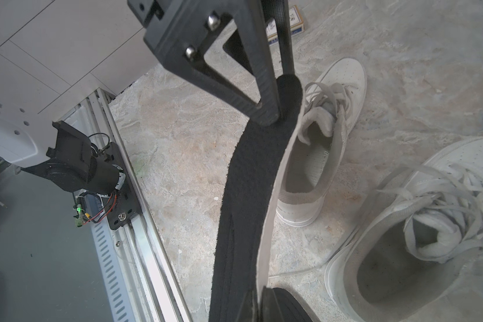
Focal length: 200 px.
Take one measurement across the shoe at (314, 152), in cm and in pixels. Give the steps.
Physical span ≈ 32.3 cm
Edges: (290, 225), (346, 58)
Span in the image = √((346 - 290)² + (225 - 58)²) = 176 px
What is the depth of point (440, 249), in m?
0.178
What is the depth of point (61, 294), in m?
0.397
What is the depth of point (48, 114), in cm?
57.8
